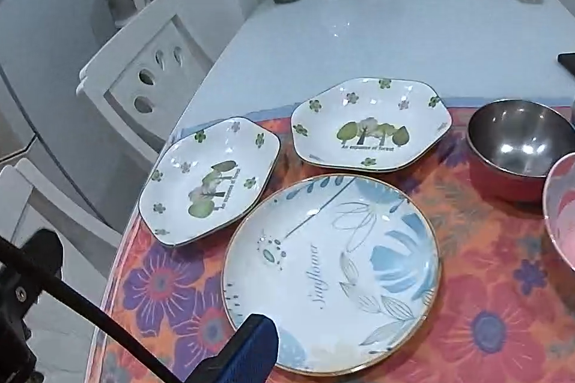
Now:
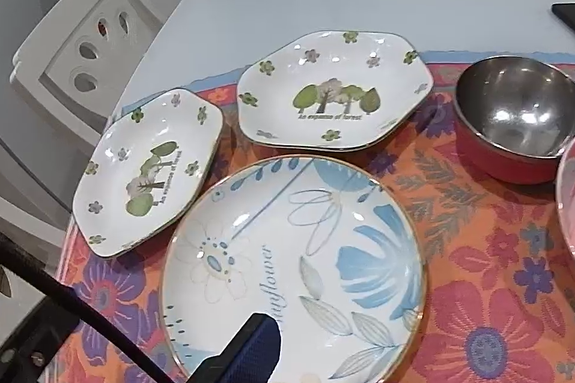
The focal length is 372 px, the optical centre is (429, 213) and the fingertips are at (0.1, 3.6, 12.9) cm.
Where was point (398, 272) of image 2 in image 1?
[419, 266]
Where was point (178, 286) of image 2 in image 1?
[237, 270]
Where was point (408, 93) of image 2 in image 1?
[432, 130]
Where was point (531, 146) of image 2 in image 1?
[530, 172]
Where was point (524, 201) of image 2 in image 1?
[524, 216]
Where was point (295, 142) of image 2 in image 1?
[340, 164]
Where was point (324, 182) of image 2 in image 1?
[362, 197]
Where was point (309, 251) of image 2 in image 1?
[348, 249]
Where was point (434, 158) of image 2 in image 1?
[451, 182]
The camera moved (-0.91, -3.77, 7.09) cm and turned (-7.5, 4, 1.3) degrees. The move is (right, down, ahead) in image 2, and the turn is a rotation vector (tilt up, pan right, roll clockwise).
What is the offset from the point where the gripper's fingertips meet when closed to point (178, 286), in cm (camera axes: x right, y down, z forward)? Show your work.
Same point in image 1: (237, 270)
Lens distortion: too large to triangulate
Depth ≈ 23.0 cm
Right of the camera ≈ -18.9 cm
Down from the camera ≈ 5.5 cm
From the fingertips = (right, down, depth) - fingertips = (-18.9, 5.5, 23.0) - (0.1, 3.6, 12.9) = (-19.0, 1.9, 10.1) cm
Would the fingertips close on that exact spot? no
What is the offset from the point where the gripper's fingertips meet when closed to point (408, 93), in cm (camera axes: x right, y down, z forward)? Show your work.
Same point in image 1: (432, 130)
Lens distortion: too large to triangulate
Depth ≈ 33.7 cm
Right of the camera ≈ -1.9 cm
Down from the camera ≈ -11.3 cm
From the fingertips = (right, down, depth) - fingertips = (-1.9, -11.3, 33.7) - (0.1, 3.6, 12.9) = (-2.0, -14.9, 20.8) cm
Would the fingertips close on that exact spot? no
